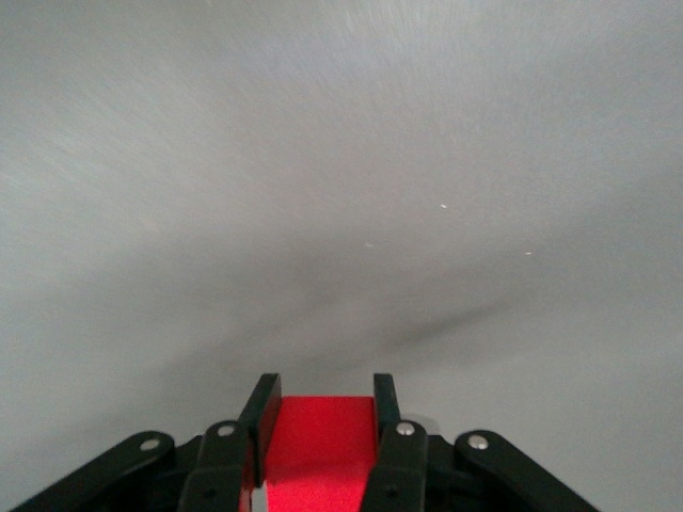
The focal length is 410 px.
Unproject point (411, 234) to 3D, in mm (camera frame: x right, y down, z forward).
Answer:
(34, -12, 210)

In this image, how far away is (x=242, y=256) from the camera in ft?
0.692

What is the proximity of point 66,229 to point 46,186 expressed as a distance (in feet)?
0.074

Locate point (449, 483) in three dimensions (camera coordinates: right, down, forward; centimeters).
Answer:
(2.7, 5.7, 10.4)

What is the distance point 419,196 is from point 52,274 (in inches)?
7.55

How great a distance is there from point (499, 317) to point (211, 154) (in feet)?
0.563

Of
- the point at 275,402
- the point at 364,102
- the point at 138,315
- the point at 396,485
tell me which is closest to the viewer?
the point at 396,485

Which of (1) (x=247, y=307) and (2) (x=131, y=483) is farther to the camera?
(1) (x=247, y=307)

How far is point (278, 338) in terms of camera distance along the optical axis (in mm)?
224

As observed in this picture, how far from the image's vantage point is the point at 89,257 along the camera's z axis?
0.209 metres

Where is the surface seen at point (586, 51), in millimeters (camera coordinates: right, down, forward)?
(112, -95, 189)

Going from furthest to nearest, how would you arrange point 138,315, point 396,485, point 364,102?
point 138,315 → point 364,102 → point 396,485

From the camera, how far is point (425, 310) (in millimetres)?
222

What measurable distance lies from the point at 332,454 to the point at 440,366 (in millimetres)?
119

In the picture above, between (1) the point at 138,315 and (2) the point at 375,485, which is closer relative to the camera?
(2) the point at 375,485

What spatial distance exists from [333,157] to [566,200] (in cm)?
11.9

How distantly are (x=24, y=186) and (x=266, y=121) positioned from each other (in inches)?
4.83

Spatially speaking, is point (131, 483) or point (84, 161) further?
point (84, 161)

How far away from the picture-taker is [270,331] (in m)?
0.222

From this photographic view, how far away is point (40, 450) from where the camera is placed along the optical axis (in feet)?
0.783

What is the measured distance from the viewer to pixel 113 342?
222mm

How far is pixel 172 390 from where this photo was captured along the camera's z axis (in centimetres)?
23.1

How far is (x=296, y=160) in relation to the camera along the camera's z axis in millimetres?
199
